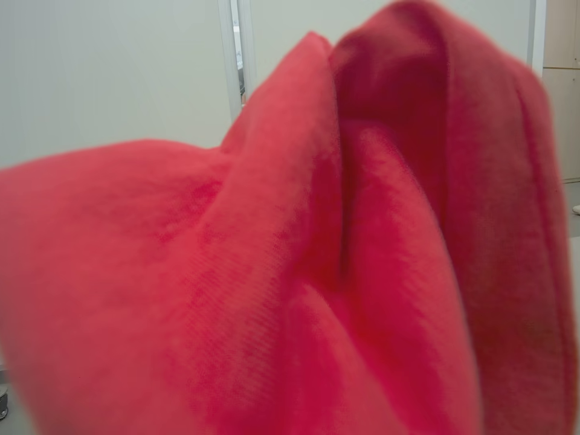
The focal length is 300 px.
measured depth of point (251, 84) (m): 0.859
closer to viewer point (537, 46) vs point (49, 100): point (49, 100)
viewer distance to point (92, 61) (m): 0.747
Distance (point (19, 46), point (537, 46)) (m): 1.658
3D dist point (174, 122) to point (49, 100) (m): 0.319
